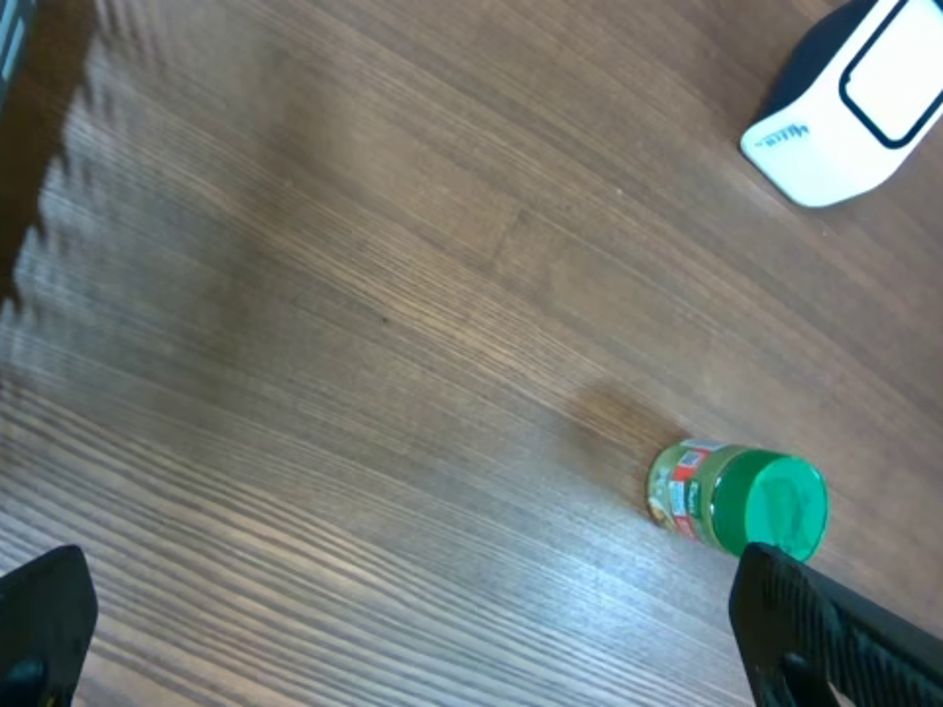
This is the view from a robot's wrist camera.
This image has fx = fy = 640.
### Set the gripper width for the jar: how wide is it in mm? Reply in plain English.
60 millimetres wide.

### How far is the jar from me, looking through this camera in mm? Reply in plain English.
354 millimetres.

